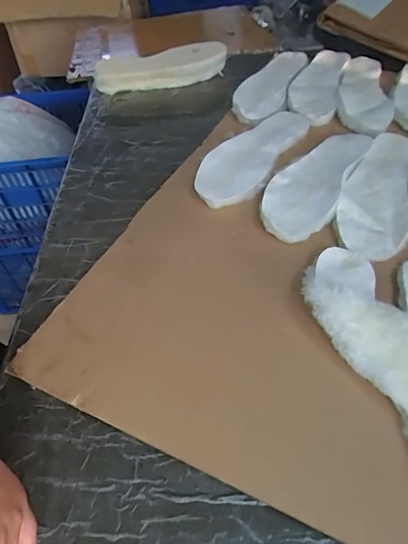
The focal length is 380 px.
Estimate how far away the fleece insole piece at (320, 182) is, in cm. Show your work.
Edges: (347, 133), (288, 243)
Actual size ≈ 16.8 cm
Size in pixels = √((347 − 288)² + (243 − 133)²) = 125 px
Distance from the camera = focal length × actual size / size in pixels = 380 × 16.8 / 125 = 51.1 cm
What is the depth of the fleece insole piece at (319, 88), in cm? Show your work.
Edges: (333, 50), (312, 125)
Actual size ≈ 14.1 cm
Size in pixels = √((333 − 312)² + (125 − 50)²) = 78 px
Distance from the camera = focal length × actual size / size in pixels = 380 × 14.1 / 78 = 68.7 cm
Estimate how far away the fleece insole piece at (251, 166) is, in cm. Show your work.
Edges: (199, 197), (307, 118)
Actual size ≈ 19.6 cm
Size in pixels = √((307 − 199)² + (197 − 118)²) = 134 px
Distance from the camera = focal length × actual size / size in pixels = 380 × 19.6 / 134 = 55.6 cm
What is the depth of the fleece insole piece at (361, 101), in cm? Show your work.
Edges: (365, 56), (365, 134)
Actual size ≈ 13.6 cm
Size in pixels = 134 − 56 = 78 px
Distance from the camera = focal length × actual size / size in pixels = 380 × 13.6 / 78 = 66.3 cm
